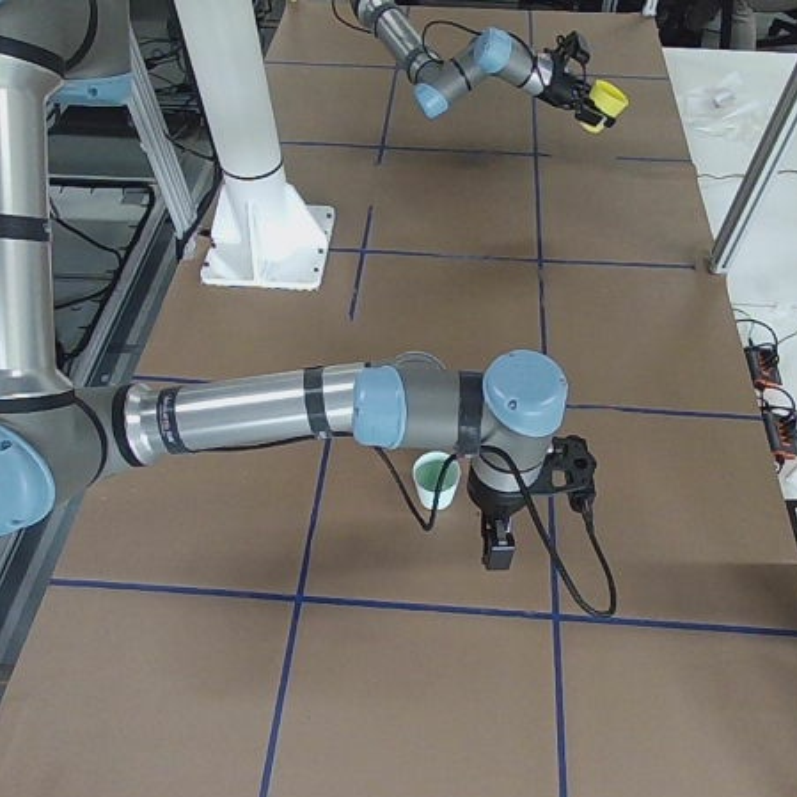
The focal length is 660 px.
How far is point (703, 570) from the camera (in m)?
1.050
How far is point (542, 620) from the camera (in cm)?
100.2
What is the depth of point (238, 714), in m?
0.929
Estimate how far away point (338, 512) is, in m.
1.104
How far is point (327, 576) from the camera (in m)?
1.044
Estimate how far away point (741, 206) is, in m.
1.289
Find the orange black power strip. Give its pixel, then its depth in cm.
(776, 410), 129.5 cm
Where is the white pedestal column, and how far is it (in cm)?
(261, 231), 136.9 cm
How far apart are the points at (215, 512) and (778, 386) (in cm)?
115.4
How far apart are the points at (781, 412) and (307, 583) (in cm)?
96.3
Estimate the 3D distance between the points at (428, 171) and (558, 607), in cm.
113.5
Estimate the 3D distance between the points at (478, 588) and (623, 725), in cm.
27.7
